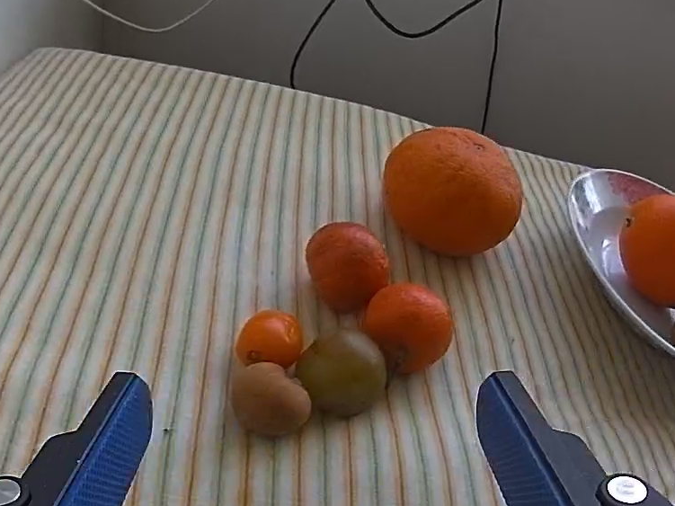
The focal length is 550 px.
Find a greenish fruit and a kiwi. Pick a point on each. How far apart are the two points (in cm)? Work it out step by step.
Greenish fruit: pixel (343, 373), depth ≈ 19.1 cm
Kiwi: pixel (269, 400), depth ≈ 17.6 cm
Difference in the image plane ≈ 2.6 cm
Depth difference = 19.1 - 17.6 = 1.5 cm
Total distance = sqrt(difference in the image plane^2 + depth difference^2) = sqrt(2.6^2 + 1.5^2) = 3.0 cm
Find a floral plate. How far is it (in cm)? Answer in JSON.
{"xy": [592, 222], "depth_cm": 30.9}
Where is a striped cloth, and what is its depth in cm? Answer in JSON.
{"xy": [13, 266], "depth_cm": 21.0}
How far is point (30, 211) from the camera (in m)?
0.235
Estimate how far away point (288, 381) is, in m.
0.180
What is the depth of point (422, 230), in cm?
25.9
